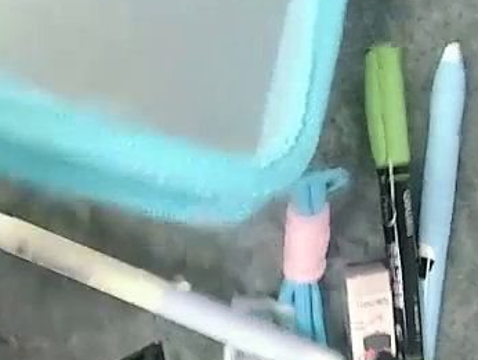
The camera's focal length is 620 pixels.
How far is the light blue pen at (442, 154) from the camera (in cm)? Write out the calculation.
Actual span ≈ 10.5 cm
Edges: (424, 342), (453, 43)
Apparent span = √((453 - 424)² + (342 - 43)²) = 300 px
Distance from the camera = focal length · actual span / apparent span = 620 · 10.5 / 300 = 21.7 cm
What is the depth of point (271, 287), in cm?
23.5
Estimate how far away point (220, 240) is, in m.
0.23
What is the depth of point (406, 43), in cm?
21.6
